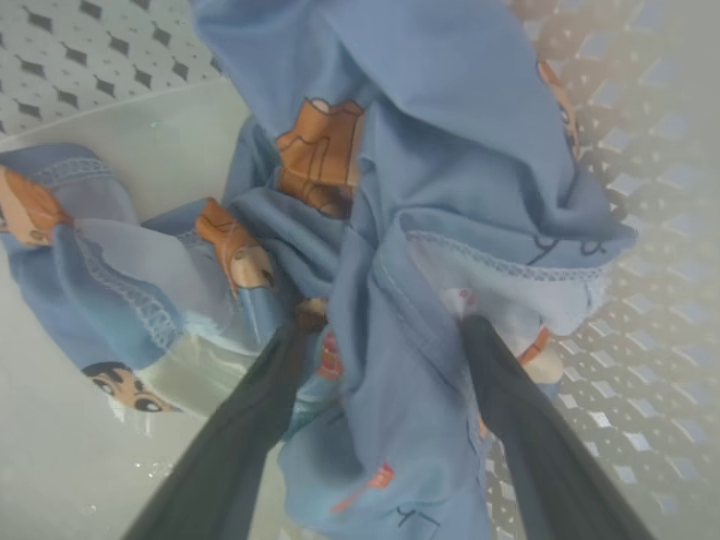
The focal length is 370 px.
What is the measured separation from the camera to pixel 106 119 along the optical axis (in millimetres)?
138

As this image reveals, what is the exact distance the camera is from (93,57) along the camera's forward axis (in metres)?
0.110

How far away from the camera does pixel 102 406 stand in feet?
0.655

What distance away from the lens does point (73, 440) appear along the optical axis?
0.614 ft

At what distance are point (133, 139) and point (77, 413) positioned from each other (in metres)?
0.140

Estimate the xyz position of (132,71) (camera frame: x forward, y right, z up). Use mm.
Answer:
(120, -73, 64)

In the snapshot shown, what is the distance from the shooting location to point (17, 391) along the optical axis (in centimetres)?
17.3

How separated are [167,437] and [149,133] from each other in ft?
0.519

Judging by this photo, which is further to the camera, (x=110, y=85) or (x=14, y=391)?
(x=14, y=391)

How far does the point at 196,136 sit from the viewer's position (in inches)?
6.42

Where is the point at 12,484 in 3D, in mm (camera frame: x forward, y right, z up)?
(157, -144, -89)

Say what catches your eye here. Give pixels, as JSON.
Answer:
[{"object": "clothes", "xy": [441, 150]}]

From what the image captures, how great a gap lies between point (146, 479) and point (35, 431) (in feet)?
0.192

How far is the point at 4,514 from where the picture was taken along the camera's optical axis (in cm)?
14.9

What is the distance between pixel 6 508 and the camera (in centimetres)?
15.1

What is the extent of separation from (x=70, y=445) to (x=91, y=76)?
0.560 ft
